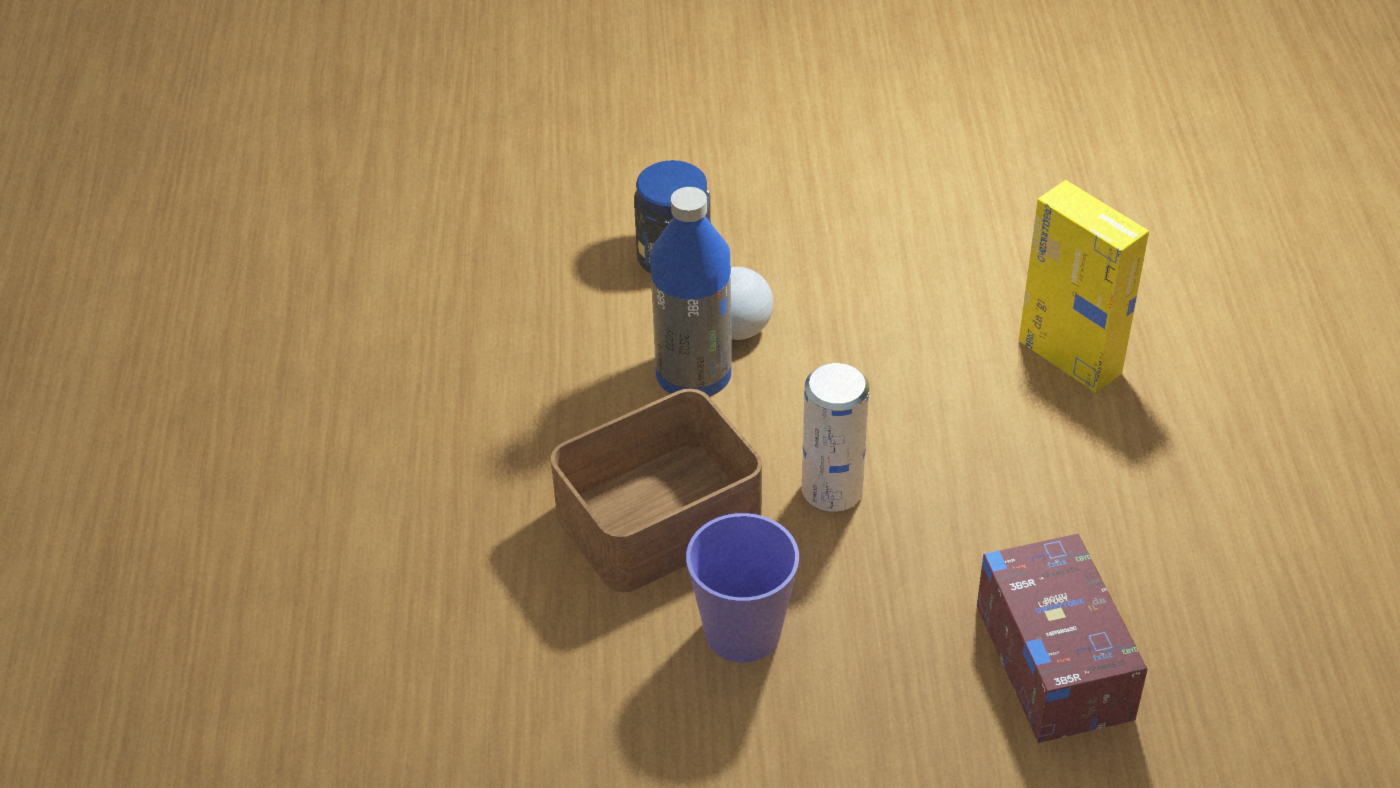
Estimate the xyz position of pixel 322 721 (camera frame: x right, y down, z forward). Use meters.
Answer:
(-0.296, 0.256, 1.575)

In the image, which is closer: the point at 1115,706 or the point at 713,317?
the point at 1115,706

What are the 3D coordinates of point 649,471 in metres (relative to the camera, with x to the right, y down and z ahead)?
(-0.044, 0.067, 1.747)

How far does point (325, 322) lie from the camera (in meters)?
1.89

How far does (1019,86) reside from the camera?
2.12 meters

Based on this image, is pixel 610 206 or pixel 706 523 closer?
pixel 706 523

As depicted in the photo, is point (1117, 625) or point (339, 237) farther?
point (339, 237)

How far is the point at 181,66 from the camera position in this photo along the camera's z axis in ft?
7.12

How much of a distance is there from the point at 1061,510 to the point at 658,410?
1.160ft

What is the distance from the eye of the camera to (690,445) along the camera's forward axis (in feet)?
5.80

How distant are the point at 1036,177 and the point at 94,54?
1.02 meters

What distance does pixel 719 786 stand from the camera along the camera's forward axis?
1.53 m

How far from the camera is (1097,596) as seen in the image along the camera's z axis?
1561 mm

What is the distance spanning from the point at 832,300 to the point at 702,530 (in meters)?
0.40

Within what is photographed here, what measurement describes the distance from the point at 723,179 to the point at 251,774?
79.1cm

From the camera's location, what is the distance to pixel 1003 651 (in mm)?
1591

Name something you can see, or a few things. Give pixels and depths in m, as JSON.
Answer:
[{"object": "bin", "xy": [652, 484], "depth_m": 1.737}, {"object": "cup", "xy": [742, 571], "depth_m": 1.624}]

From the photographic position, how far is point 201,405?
5.960 ft
